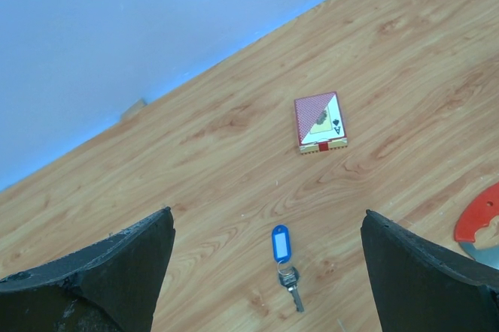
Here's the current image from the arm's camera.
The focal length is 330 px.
> Against the playing-card box at column 319, row 116, is the blue-tagged key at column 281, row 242 down or up in the picture?
down
> Estimate the width of the playing-card box at column 319, row 116: is it below 0.03 m? Reply YES or NO.
NO
